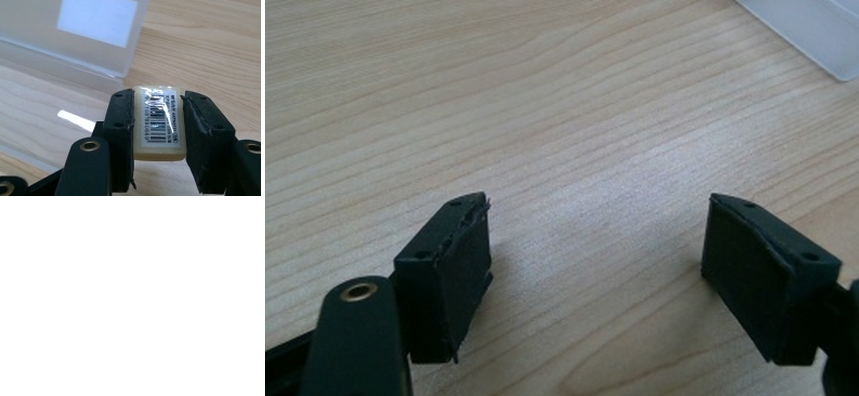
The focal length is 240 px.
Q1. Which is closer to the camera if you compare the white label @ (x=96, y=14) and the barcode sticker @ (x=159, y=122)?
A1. barcode sticker

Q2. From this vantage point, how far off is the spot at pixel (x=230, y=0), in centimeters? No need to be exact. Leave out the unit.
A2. 25

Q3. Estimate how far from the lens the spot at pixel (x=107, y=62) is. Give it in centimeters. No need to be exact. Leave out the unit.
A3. 17

